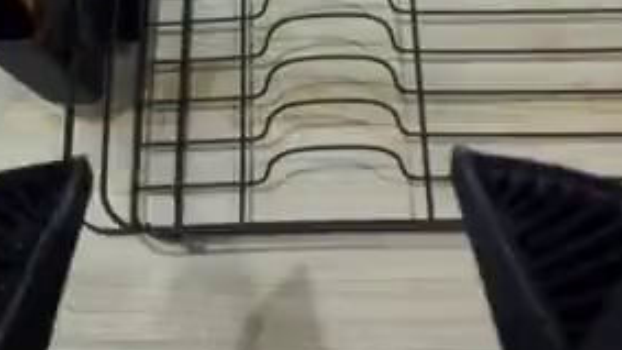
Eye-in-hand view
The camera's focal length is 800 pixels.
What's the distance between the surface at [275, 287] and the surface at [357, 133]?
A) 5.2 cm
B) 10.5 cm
B
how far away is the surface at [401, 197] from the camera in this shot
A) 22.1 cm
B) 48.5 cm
B
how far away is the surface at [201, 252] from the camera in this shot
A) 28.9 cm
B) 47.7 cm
B
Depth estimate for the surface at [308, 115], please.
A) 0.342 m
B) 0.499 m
B
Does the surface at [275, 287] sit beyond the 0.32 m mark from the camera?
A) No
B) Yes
B
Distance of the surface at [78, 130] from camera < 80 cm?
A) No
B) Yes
B
